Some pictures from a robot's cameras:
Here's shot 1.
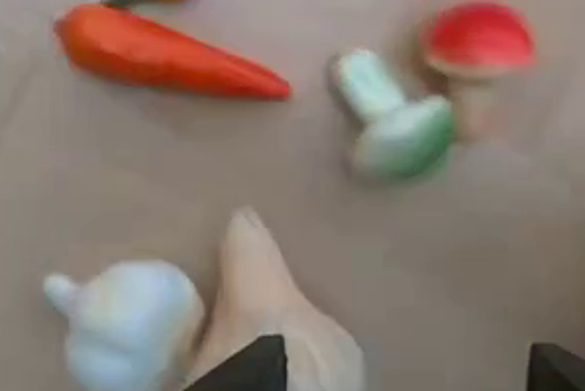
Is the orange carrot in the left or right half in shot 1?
left
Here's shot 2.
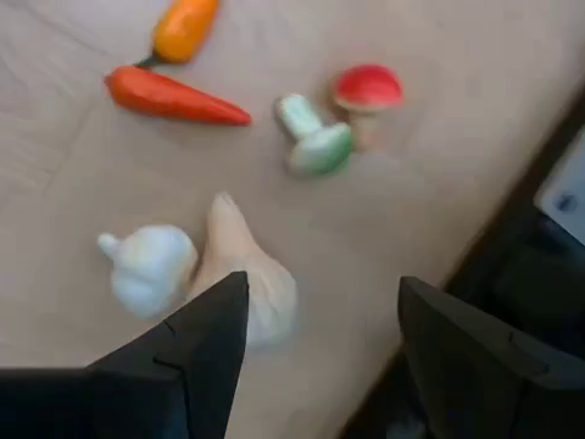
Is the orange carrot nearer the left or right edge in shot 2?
left
